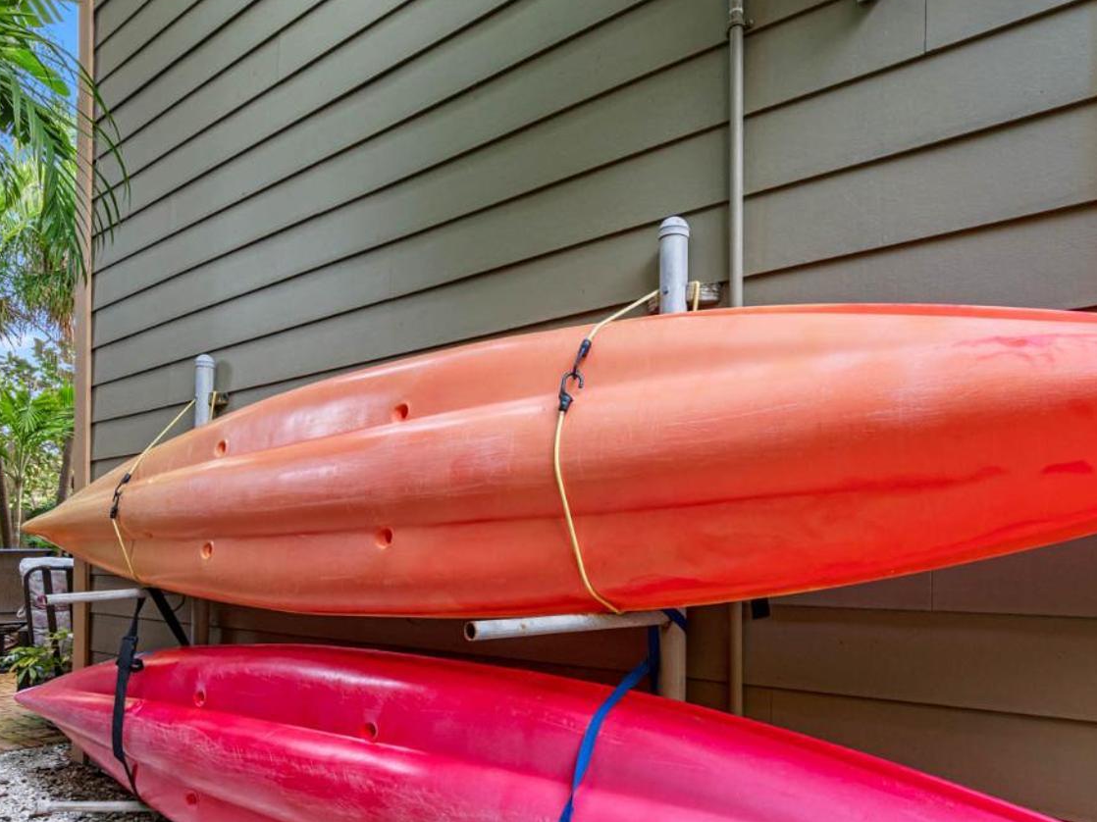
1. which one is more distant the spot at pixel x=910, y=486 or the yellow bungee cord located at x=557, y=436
yellow bungee cord located at x=557, y=436
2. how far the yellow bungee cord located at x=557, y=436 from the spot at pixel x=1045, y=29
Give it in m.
1.32
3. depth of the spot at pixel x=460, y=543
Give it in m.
1.99
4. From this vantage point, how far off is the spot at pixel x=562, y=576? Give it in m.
1.86
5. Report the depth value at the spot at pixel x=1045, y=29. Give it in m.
1.84
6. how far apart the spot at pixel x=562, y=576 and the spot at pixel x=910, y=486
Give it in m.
0.70
